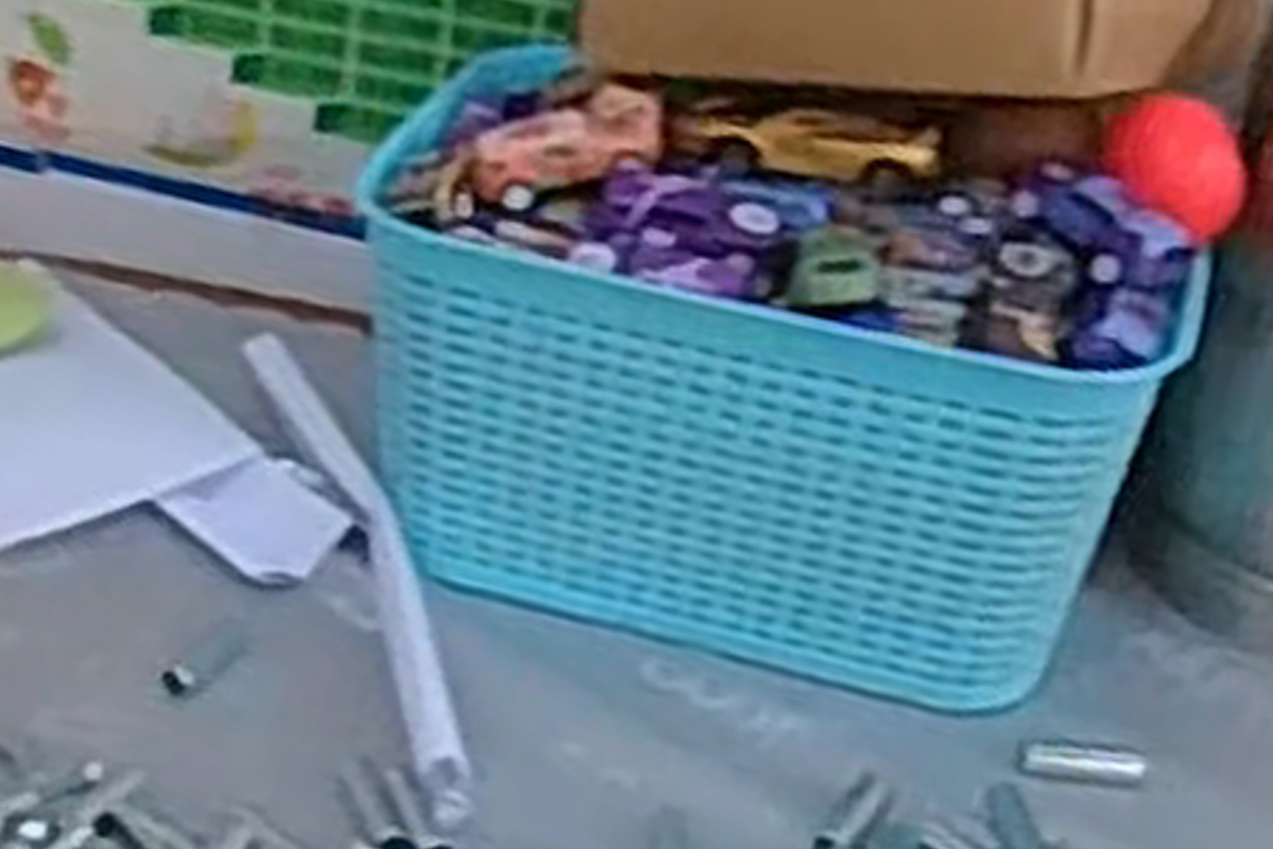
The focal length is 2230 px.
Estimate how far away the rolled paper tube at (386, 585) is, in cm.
79.3
